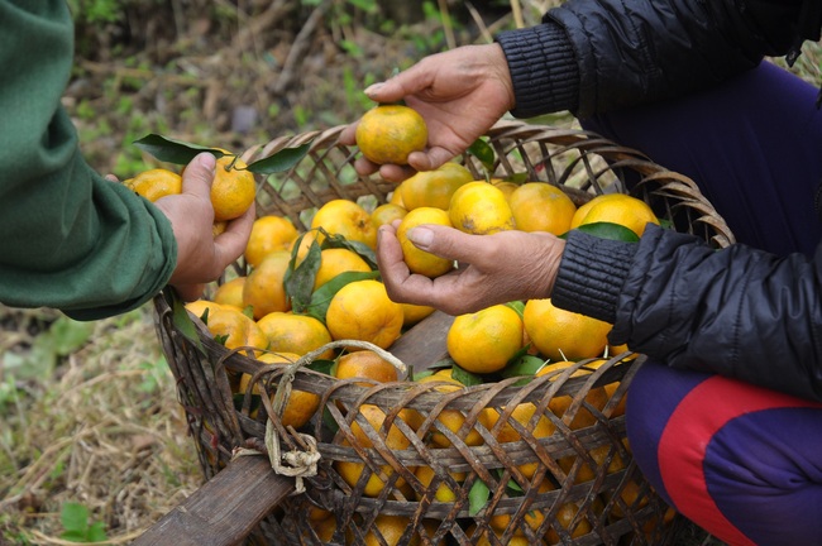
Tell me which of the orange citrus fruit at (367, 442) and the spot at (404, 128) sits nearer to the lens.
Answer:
the orange citrus fruit at (367, 442)
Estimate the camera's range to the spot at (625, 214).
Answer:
115.7 centimeters
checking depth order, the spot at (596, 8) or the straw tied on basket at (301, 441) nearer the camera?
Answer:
the straw tied on basket at (301, 441)
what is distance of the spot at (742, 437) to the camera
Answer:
94.0 centimeters
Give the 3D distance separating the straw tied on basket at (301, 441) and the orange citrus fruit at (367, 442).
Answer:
5.2 centimeters
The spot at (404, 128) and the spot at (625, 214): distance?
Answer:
22.4 centimeters
